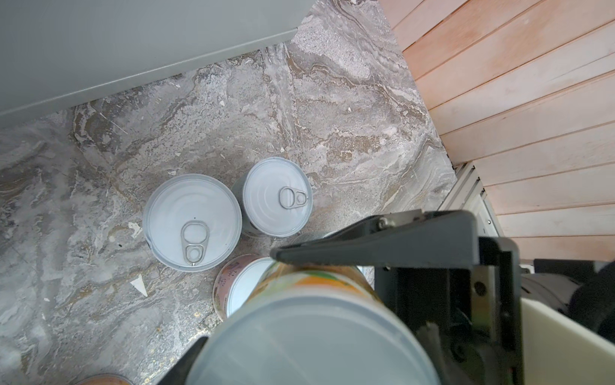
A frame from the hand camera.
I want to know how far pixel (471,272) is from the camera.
0.115 m
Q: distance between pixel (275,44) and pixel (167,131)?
0.181 m
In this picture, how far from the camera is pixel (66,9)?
0.151 m
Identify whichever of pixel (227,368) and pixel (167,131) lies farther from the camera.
pixel (167,131)
